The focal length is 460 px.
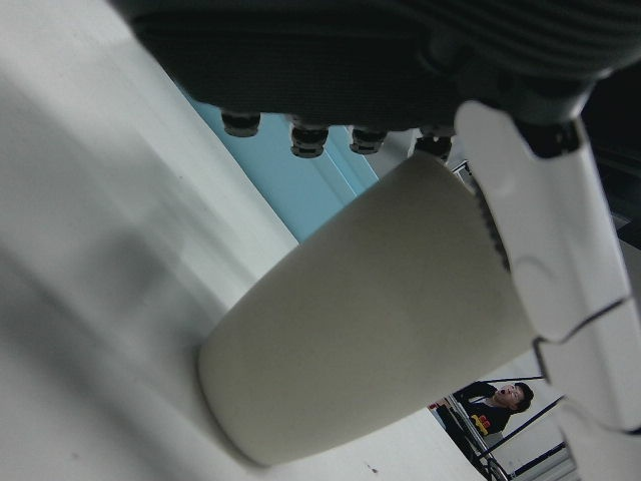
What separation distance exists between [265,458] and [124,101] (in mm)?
224

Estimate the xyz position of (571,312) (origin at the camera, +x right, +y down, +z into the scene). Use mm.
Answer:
(41, 12, 76)

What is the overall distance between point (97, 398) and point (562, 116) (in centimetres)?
11.5

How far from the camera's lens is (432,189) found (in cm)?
12.5

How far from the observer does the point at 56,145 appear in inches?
6.75

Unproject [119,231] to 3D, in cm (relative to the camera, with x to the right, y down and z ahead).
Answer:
(-7.6, -0.2, 17.4)

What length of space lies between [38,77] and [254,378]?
15.7cm

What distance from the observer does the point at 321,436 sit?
0.14 meters

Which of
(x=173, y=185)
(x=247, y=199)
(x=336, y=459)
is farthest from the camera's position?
(x=247, y=199)

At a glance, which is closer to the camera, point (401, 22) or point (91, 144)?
point (401, 22)

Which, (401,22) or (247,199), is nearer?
(401,22)

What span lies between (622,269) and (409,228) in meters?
0.05

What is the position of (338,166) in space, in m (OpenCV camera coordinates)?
(0.018, -0.082, 0.528)

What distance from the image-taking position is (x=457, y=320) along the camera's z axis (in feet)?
0.39

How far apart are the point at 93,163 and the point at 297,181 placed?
34.4 centimetres

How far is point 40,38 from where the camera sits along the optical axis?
8.72 inches

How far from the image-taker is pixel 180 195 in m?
0.26

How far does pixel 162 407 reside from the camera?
0.13m

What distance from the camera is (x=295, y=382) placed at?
0.14 meters

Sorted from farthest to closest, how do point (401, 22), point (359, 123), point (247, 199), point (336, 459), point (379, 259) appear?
point (247, 199), point (336, 459), point (379, 259), point (359, 123), point (401, 22)

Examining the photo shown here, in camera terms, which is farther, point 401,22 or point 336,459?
point 336,459

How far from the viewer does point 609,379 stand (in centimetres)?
7.7
